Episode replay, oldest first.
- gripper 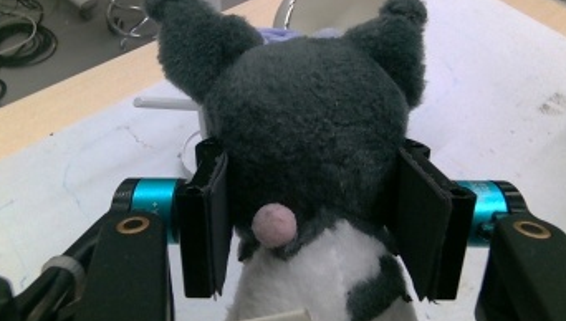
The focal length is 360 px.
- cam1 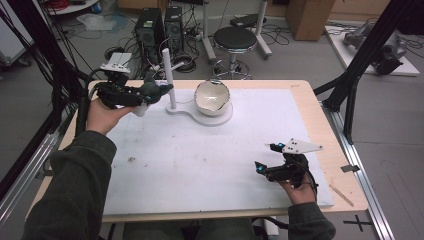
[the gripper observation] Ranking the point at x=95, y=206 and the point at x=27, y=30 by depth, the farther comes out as the point at x=27, y=30.
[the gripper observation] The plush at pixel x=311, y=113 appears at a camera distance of 3.3 inches.
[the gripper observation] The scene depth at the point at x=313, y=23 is 14.0 inches.
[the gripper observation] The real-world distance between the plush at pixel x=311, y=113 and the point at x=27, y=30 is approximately 61.9 inches.
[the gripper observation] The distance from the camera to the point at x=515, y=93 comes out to 16.5 inches.
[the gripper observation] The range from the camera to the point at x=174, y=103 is 9.3 inches.
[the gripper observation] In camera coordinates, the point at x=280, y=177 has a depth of 3.3 inches.
